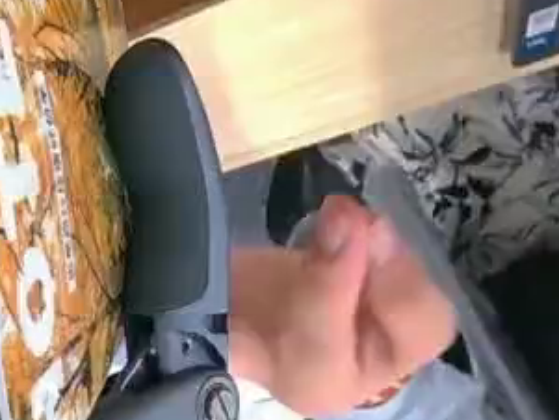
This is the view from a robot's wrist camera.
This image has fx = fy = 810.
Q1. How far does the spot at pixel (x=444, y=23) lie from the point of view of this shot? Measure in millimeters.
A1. 491 mm

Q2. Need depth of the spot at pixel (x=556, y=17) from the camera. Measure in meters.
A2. 0.497 m

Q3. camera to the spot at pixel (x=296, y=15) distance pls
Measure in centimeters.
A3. 44.2 cm

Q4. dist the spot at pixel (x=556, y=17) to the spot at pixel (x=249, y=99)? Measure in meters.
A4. 0.178 m

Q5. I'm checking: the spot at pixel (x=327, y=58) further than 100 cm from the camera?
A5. No

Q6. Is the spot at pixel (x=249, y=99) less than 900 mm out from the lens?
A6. Yes

